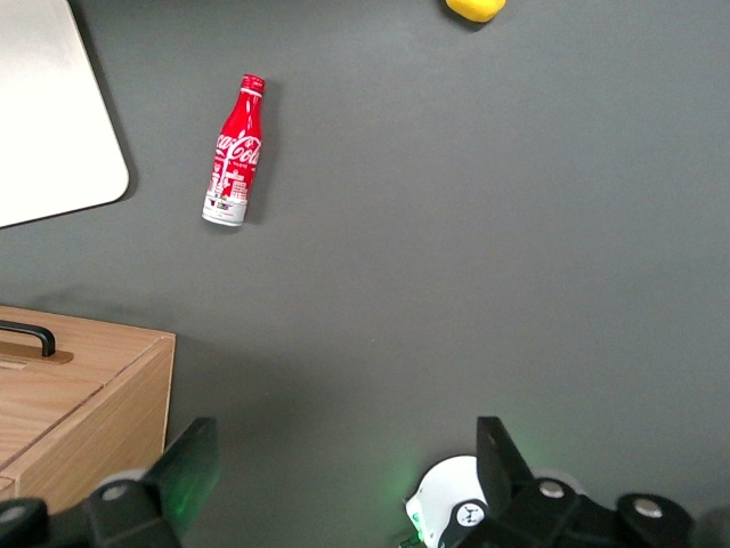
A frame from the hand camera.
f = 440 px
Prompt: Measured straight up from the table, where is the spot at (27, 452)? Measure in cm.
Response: 28.4 centimeters

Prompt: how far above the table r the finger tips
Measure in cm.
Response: 48.2 centimeters

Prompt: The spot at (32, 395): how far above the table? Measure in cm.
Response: 20.6 centimeters

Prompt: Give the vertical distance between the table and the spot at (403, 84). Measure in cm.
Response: 0.0 centimeters

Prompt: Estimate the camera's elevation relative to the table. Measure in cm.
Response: 62.3 centimeters

